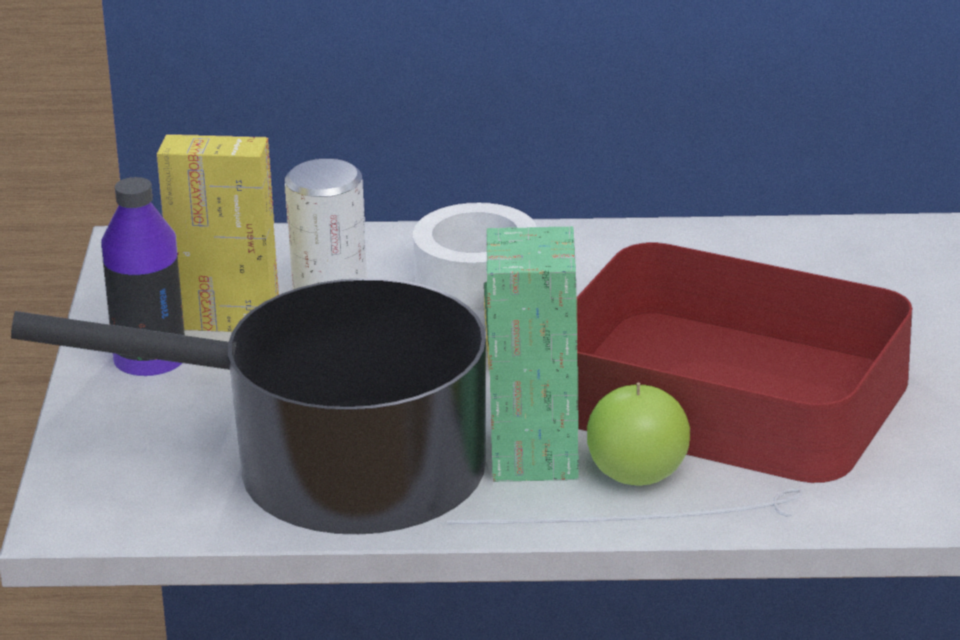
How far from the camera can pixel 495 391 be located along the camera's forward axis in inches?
86.22

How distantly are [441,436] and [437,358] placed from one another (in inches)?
5.90

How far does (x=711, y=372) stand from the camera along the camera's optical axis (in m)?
2.361

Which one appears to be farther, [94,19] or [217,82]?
[94,19]

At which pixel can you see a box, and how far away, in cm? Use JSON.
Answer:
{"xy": [533, 353], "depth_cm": 217.3}

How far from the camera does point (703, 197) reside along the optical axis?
2.848m

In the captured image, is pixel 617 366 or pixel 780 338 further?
pixel 780 338

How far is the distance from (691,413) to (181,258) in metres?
0.473

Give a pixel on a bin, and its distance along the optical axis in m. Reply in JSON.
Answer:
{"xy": [750, 350], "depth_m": 2.390}

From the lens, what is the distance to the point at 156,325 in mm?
2365

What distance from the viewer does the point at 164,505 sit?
2216mm

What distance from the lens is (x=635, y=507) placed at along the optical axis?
7.206 feet

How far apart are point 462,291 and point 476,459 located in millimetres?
281

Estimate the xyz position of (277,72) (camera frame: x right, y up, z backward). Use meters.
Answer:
(-0.199, 0.243, -2.787)

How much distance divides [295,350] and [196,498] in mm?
154

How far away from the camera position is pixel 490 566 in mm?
2158

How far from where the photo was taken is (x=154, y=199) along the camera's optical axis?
9.385 feet

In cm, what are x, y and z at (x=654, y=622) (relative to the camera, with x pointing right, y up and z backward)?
(19.1, -33.1, -311.2)

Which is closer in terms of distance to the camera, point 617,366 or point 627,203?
point 617,366
